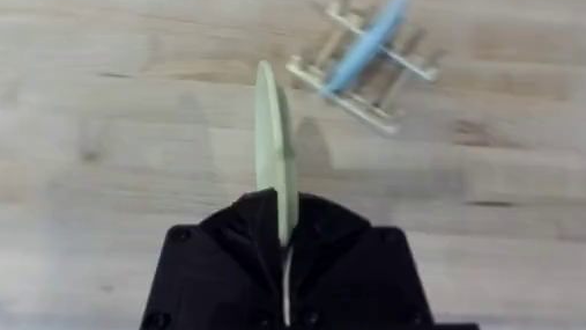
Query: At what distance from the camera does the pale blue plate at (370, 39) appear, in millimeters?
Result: ~324 millimeters
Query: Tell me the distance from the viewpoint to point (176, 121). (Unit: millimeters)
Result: ~427 millimeters
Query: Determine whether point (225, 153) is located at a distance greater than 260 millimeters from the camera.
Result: yes
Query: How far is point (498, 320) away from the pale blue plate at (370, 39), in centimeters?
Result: ~30.3 centimeters
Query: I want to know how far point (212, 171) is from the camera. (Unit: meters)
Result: ~0.423 meters
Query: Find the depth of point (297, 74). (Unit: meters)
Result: ~0.420 meters
